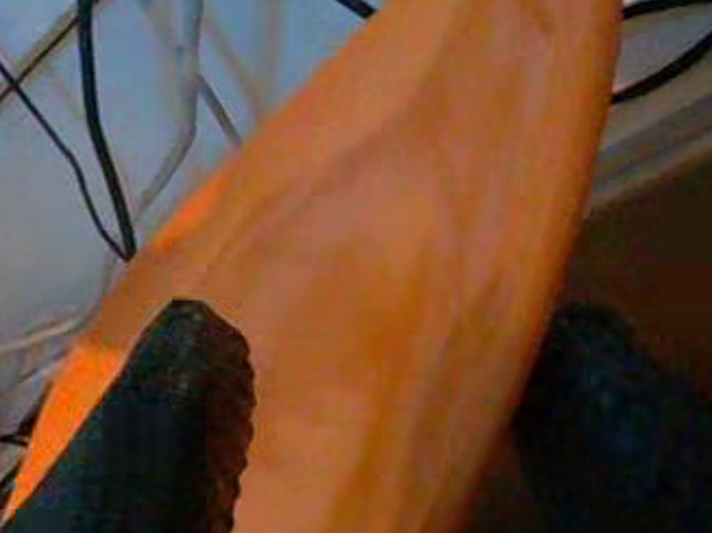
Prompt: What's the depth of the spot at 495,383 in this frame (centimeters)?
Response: 8.7 centimeters.

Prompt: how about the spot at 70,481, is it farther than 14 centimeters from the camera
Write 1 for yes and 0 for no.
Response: 0

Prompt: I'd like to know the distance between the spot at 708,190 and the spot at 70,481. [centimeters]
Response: Estimated: 30.8 centimeters.

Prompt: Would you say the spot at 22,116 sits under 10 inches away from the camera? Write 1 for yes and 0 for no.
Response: 0

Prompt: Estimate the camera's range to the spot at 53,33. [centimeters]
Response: I'd estimate 45.9 centimeters.

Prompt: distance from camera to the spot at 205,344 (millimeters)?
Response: That's 87 millimeters.

